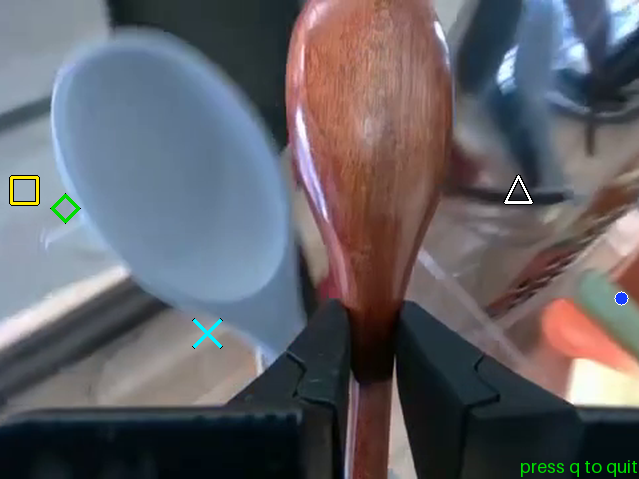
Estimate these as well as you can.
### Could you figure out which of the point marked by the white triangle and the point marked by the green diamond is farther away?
point marked by the green diamond

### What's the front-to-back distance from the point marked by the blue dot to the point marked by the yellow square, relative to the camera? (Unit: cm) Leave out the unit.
9.7

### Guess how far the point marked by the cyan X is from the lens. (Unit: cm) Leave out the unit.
24.0

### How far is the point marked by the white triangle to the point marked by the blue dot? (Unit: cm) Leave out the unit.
7.4

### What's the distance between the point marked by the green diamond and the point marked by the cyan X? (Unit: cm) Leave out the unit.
12.1

